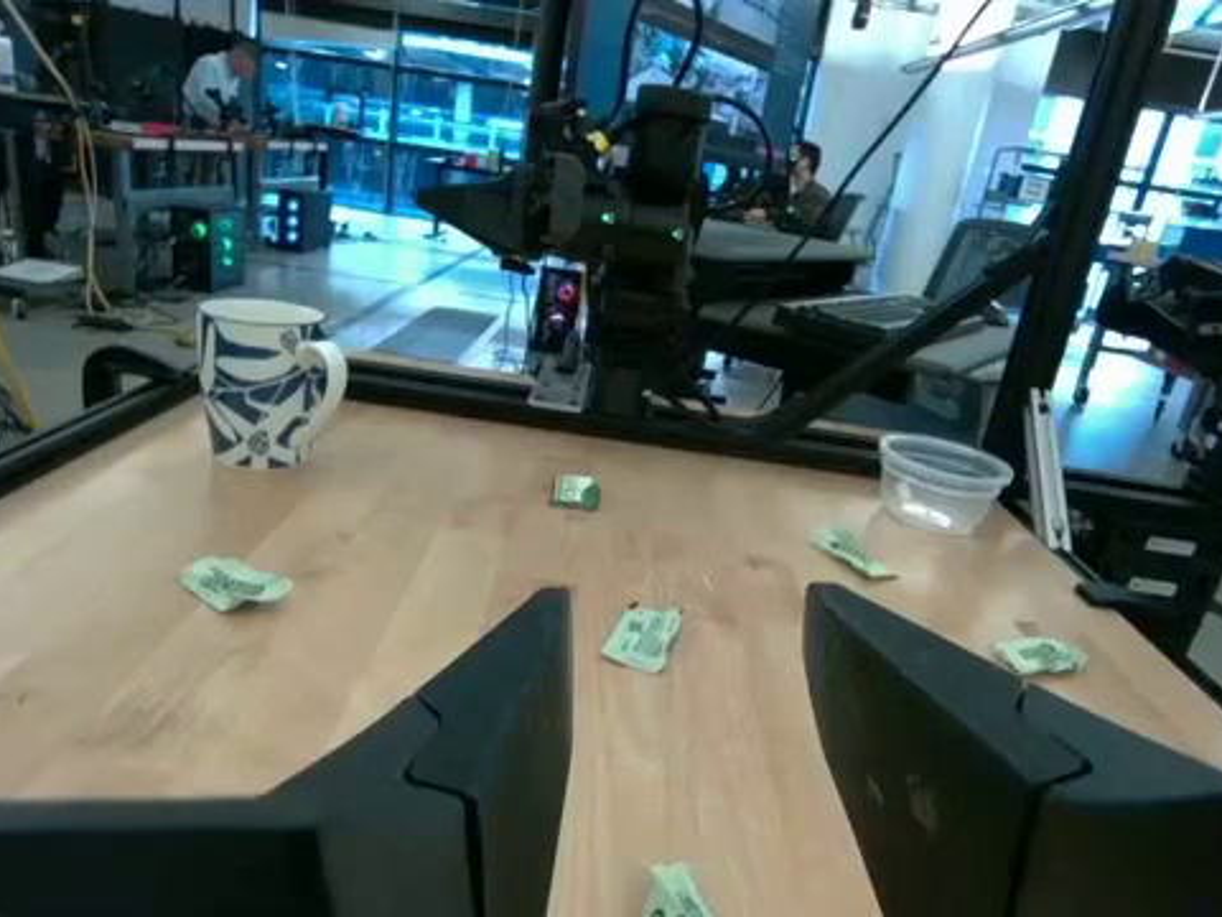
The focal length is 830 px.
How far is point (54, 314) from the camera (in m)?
3.630
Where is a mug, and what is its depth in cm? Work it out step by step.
Position in the image: (271, 357)
Edges: (272, 301), (272, 467)
Apparent size = 467 - 301 = 166 px
Actual size ≈ 11.5 cm
Depth = focal length * actual size / apparent size = 830 * 11.5 / 166 = 57.5 cm
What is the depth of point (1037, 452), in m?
0.708
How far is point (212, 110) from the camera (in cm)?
410.7
